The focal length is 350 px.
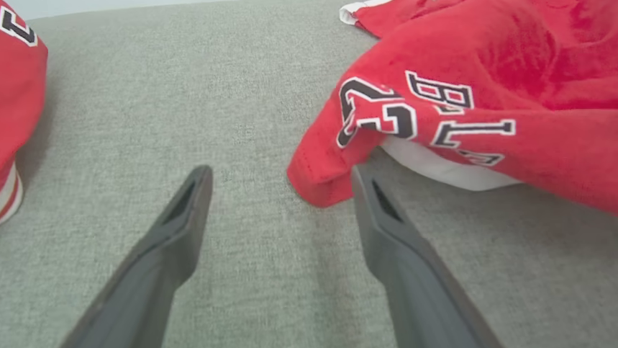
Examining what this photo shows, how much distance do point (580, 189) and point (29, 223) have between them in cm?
21.9

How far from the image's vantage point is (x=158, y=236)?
0.077m

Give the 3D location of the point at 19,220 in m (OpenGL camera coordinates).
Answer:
(-0.131, -0.021, -0.143)

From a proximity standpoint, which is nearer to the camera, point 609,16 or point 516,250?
point 516,250

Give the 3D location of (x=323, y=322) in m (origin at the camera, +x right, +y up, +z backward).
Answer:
(0.005, -0.054, -0.127)

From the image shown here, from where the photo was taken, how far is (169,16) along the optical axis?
0.302 m

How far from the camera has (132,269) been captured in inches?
2.71

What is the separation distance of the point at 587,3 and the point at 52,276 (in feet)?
1.126

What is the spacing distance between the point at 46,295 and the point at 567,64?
0.285 meters

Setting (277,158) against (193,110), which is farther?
(193,110)

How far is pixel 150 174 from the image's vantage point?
16.3 centimetres

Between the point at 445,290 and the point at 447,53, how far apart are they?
0.105 meters

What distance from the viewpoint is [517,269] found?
14.4cm

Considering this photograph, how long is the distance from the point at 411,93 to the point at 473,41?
0.041m

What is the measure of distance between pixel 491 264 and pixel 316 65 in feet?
0.502

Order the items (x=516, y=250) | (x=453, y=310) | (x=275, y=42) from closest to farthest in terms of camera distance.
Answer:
1. (x=453, y=310)
2. (x=516, y=250)
3. (x=275, y=42)

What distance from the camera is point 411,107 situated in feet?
0.395

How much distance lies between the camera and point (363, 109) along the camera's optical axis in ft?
0.406

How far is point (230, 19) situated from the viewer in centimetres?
29.0

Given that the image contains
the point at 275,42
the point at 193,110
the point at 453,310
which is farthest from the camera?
the point at 275,42

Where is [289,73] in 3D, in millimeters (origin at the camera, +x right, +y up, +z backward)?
(-13, 64, -221)

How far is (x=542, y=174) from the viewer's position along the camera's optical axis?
124mm

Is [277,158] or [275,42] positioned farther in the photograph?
[275,42]
